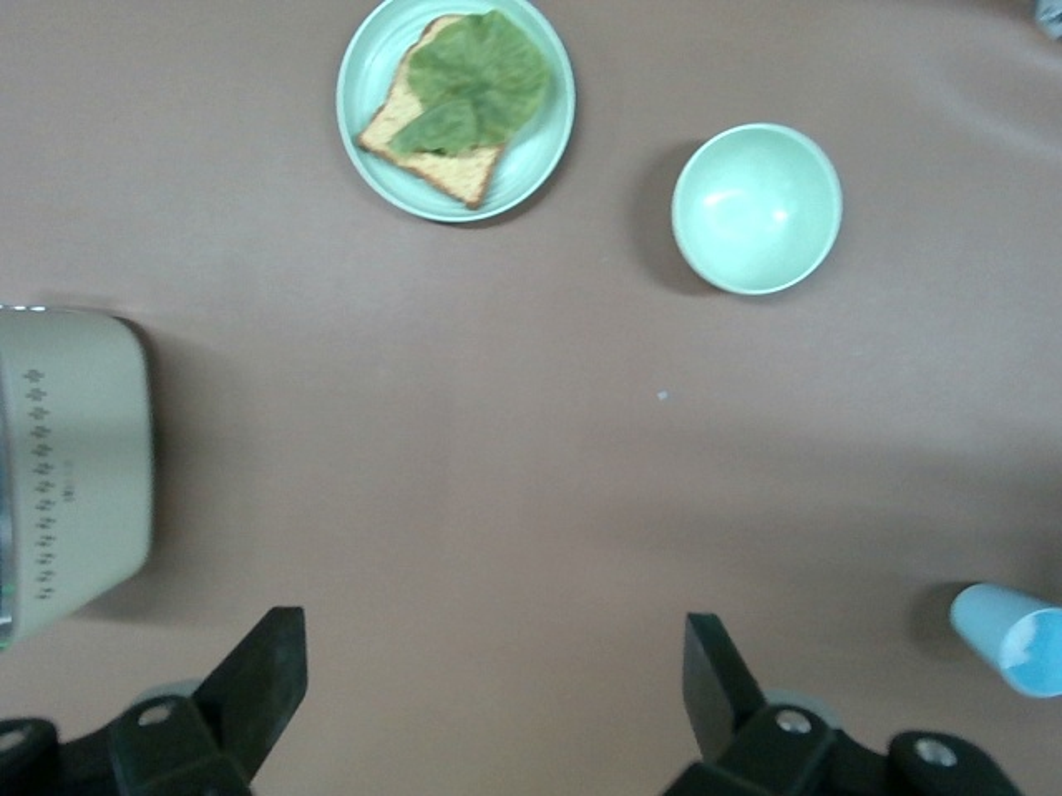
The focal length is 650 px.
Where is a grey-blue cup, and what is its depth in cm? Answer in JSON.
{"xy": [1014, 637], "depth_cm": 52.8}
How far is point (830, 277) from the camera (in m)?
0.578
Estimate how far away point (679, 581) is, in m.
0.609
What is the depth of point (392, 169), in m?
0.560
